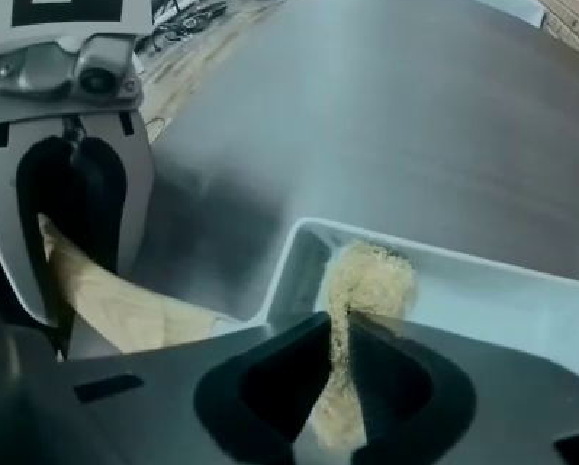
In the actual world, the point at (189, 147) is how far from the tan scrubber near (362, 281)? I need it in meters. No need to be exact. 0.18 meters
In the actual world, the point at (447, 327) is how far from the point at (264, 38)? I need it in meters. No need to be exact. 0.36 meters
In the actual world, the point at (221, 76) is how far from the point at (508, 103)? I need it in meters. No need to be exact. 0.33 meters
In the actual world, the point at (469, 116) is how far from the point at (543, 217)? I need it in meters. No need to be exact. 0.11 meters
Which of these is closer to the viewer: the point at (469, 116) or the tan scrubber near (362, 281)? the tan scrubber near (362, 281)
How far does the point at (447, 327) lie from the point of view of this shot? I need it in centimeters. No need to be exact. 11 centimeters
